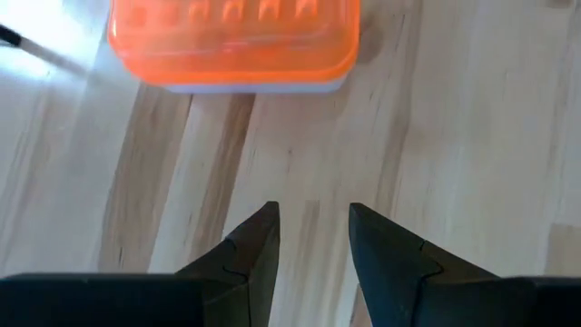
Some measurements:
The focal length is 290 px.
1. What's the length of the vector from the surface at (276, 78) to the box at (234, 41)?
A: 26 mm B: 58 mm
A
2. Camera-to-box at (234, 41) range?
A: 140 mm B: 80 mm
A
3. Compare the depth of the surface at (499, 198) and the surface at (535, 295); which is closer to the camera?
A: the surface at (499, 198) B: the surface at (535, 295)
B
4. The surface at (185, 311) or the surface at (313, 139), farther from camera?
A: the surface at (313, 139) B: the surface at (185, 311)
A
